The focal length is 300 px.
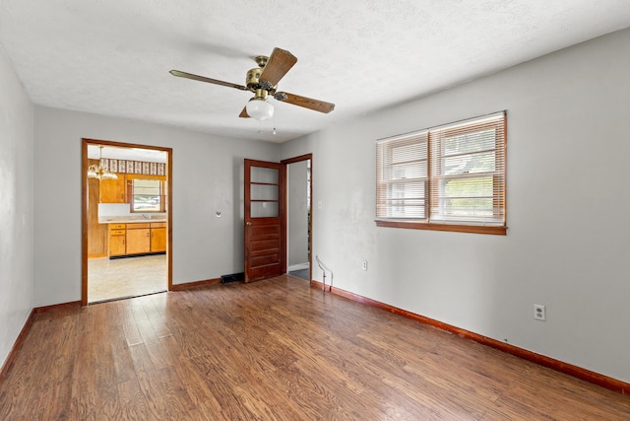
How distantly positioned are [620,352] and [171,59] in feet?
13.1

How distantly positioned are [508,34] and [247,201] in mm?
3966

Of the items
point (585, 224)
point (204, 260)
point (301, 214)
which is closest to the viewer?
point (585, 224)

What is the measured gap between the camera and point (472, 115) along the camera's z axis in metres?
2.84

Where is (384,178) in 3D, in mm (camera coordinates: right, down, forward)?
(869, -395, 3719)

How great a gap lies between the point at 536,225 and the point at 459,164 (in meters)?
0.87

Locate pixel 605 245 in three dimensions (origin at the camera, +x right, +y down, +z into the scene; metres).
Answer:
(2.07, 0.25, 2.11)

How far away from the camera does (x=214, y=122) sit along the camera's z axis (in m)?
4.26

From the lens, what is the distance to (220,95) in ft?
10.6

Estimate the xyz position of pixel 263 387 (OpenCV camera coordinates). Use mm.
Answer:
(-364, 1249, 2092)

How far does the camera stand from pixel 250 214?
5090 mm

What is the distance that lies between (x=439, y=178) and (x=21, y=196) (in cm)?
425

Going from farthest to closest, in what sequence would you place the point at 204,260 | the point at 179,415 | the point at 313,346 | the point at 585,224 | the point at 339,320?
the point at 204,260 → the point at 339,320 → the point at 313,346 → the point at 585,224 → the point at 179,415

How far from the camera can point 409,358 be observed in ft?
8.21

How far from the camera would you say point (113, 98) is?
3.31m

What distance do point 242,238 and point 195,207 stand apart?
3.15 feet

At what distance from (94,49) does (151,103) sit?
1.17 m

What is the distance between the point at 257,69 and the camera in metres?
2.36

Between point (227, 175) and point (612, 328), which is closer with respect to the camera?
point (612, 328)

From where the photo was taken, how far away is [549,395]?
2004mm

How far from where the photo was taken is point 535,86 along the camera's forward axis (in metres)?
2.45

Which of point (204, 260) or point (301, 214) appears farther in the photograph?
point (301, 214)
